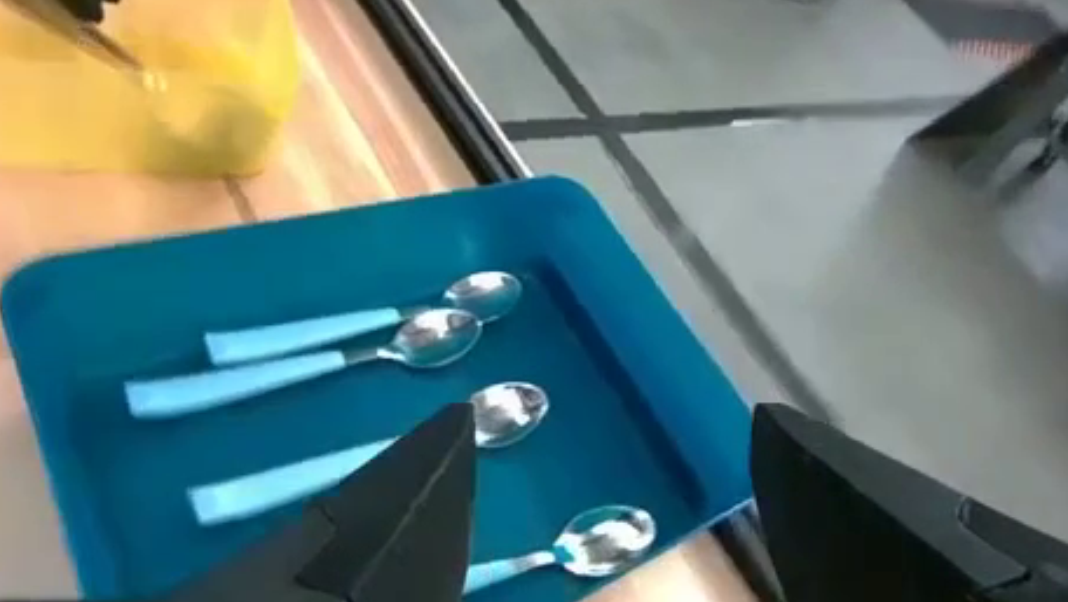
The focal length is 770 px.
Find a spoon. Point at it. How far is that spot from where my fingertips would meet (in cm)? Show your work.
Where the fingertips would meet: pixel (635, 441), depth: about 10.9 cm
Spoon: pixel (436, 333), depth: about 36.4 cm
Ahead = object depth - fingertip depth = 36.4 - 10.9 = 25.5 cm
Right of the fingertips: about -7.0 cm
Down from the fingertips: about -0.8 cm
Total distance = sqrt(ahead^2 + right^2 + down^2) = sqrt(25.5^2 + (-7.0)^2 + (-0.8)^2) = 26.5 cm
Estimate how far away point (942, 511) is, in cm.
7.4
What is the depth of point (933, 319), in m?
2.044
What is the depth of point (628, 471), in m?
0.370
